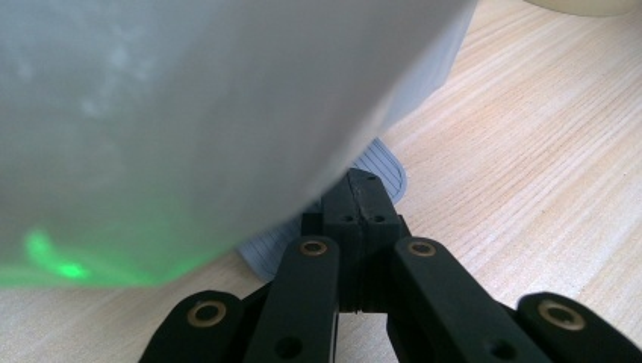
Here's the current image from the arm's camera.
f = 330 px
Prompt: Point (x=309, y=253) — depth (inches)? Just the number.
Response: 2.8

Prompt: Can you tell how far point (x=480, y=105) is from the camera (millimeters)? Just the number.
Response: 171

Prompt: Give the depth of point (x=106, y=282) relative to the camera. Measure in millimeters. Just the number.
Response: 90

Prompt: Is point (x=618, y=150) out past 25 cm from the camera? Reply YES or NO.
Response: NO

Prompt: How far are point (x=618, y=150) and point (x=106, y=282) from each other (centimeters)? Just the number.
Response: 22.9

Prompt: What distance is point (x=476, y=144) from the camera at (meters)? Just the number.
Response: 0.155

